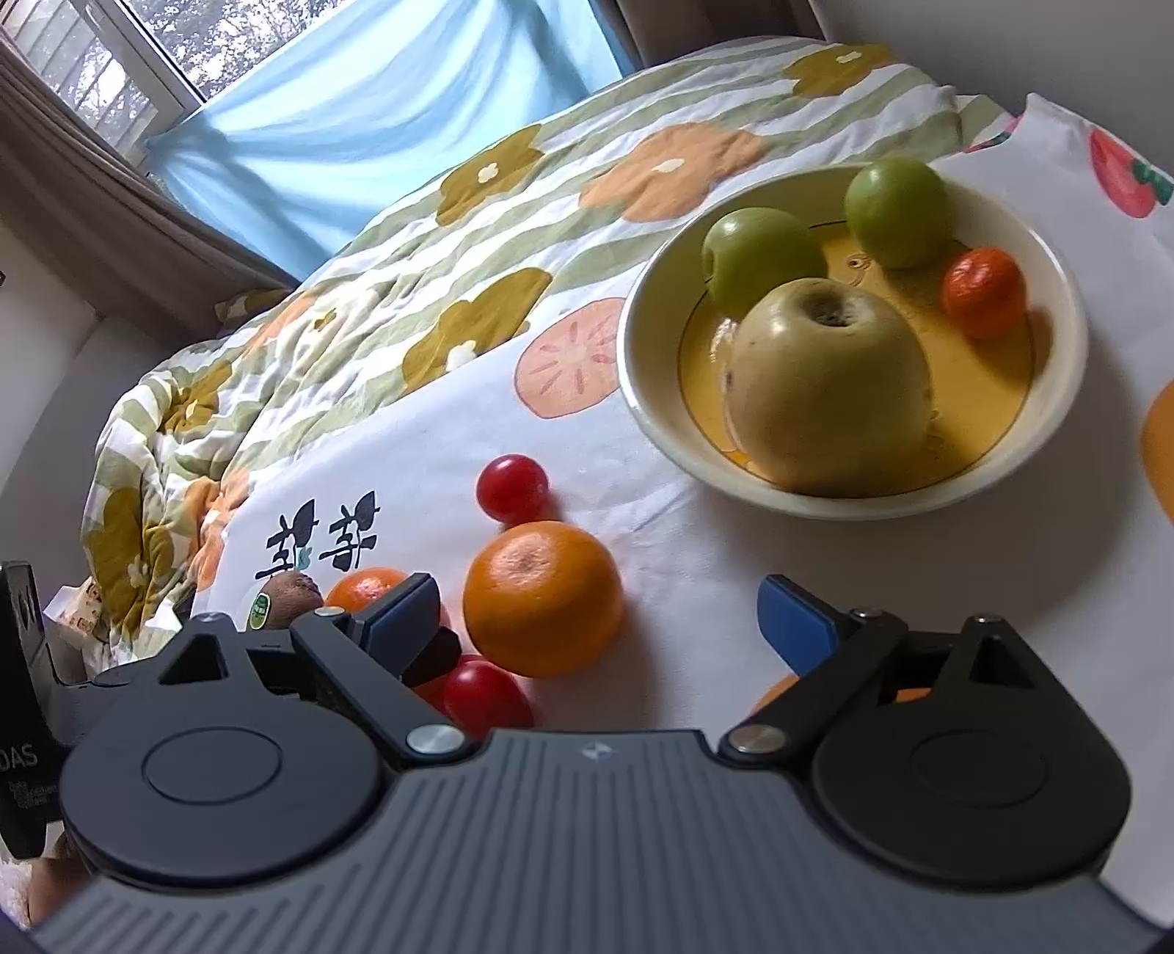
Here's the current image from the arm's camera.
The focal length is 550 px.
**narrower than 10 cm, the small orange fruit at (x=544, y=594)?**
Yes.

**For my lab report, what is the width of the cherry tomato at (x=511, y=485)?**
Roughly 3.2 cm.

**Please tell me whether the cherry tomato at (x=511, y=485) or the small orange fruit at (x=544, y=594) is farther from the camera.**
The cherry tomato is the farther one.

